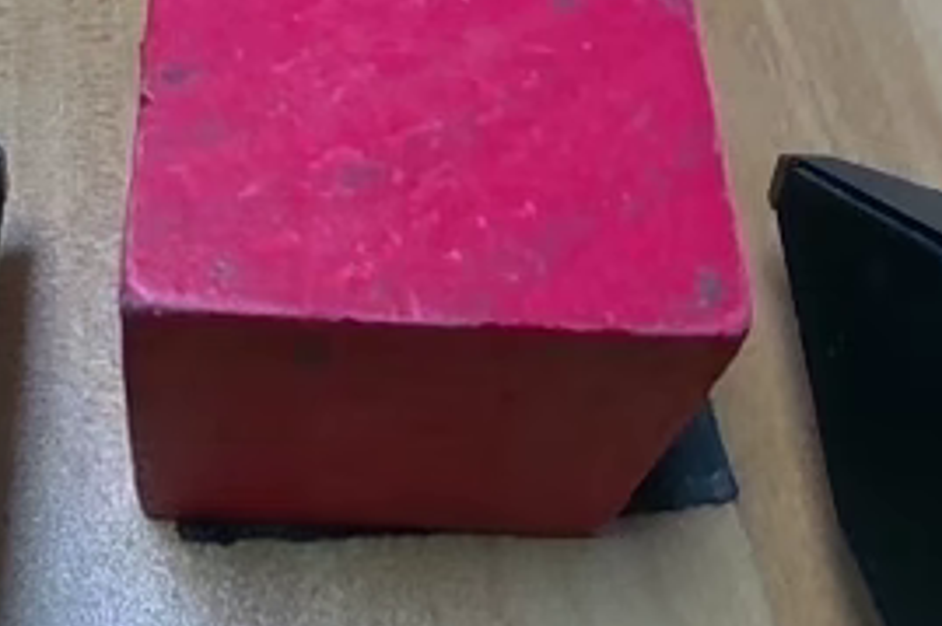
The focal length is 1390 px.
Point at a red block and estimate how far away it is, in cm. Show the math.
Position in the image: (439, 271)
Edges: (129, 186), (728, 202)
Span in pixels = sqrt((728 - 129)^2 + (202 - 186)^2) = 599 px
True span ≈ 3.9 cm
Distance = focal length * true span / span in pixels = 1390 * 3.9 / 599 = 9.1 cm
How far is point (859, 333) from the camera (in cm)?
11.1
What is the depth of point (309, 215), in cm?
8.9
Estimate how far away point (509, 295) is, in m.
0.087
